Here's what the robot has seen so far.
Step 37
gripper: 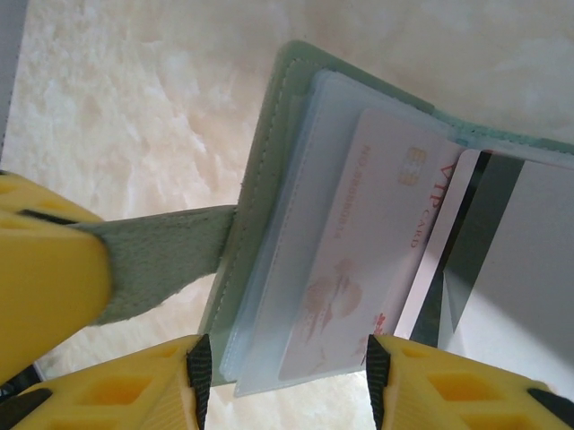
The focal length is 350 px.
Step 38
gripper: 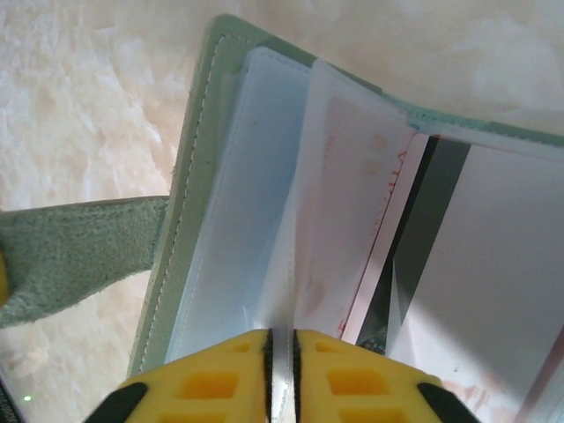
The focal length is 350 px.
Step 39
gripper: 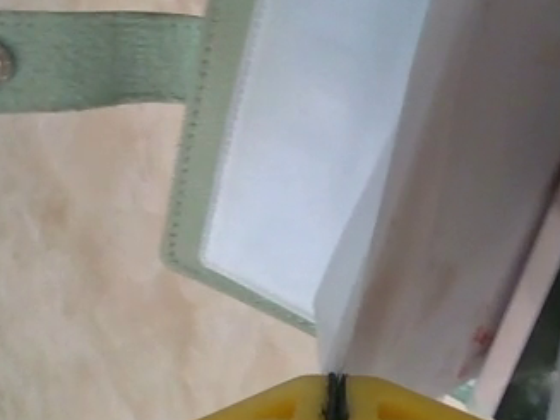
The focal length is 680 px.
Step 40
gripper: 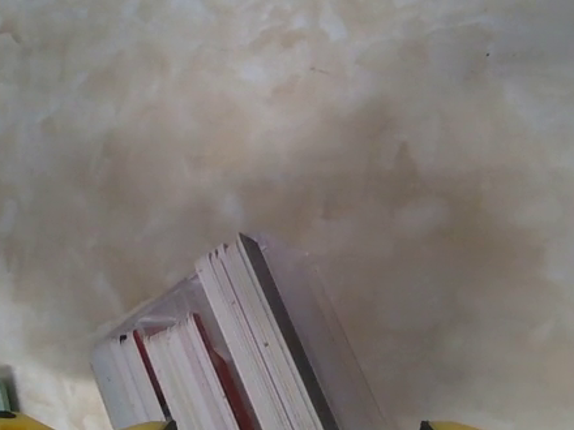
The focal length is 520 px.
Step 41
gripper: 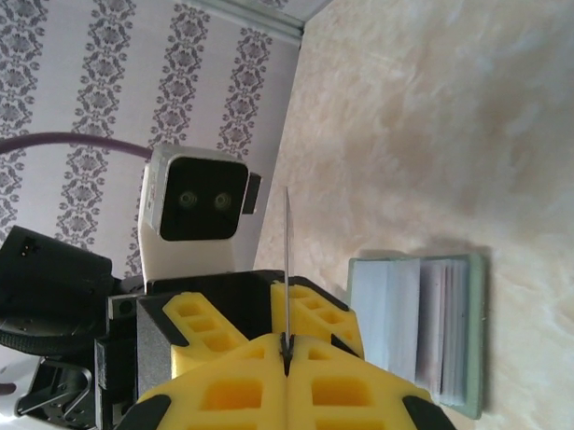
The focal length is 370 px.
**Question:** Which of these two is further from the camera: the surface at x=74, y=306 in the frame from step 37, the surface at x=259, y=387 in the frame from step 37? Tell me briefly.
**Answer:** The surface at x=259, y=387 in the frame from step 37 is further.

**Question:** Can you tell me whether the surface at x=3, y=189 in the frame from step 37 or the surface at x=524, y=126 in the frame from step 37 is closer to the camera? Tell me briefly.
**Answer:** It looks like the surface at x=3, y=189 in the frame from step 37 is nearer.

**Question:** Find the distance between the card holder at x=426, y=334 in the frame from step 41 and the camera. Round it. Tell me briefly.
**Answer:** Approximately 26 cm.

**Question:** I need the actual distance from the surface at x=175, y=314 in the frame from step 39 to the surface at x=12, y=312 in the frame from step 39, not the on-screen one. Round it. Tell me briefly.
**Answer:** Just about 11 cm.

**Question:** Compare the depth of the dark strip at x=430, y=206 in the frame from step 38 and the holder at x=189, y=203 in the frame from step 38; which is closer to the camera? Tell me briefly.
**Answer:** the holder

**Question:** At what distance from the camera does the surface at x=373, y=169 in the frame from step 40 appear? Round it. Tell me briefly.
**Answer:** Close to 19 cm.

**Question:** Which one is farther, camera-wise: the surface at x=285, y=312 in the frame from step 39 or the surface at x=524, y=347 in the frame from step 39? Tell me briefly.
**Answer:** That's the surface at x=285, y=312 in the frame from step 39.

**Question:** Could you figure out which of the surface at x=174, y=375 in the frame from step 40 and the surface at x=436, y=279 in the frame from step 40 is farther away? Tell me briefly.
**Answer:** The surface at x=436, y=279 in the frame from step 40, I'd say.

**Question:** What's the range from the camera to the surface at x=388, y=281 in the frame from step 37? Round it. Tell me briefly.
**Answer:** Depth: 12 cm.

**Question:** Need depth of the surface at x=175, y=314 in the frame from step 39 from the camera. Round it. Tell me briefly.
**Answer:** About 22 cm.

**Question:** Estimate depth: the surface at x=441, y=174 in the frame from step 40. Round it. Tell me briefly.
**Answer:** Roughly 18 cm from the viewpoint.

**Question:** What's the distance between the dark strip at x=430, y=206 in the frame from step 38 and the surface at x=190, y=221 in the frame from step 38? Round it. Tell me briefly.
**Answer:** About 8 cm, straight-line.

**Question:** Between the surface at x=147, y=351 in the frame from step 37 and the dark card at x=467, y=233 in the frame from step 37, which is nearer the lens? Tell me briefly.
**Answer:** Going with the surface at x=147, y=351 in the frame from step 37.

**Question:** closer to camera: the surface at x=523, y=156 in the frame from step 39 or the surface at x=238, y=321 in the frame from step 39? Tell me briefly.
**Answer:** The surface at x=523, y=156 in the frame from step 39, it seems.

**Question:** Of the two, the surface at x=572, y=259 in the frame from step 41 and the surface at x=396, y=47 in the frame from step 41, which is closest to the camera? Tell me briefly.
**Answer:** Should be the surface at x=572, y=259 in the frame from step 41.

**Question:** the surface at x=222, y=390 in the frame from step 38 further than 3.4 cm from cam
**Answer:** yes

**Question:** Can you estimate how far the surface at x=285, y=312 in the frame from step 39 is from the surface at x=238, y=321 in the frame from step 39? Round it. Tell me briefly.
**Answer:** My estimate is 5 cm.

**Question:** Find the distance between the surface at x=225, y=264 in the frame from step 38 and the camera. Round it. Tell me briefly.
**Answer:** Approximately 9 cm.

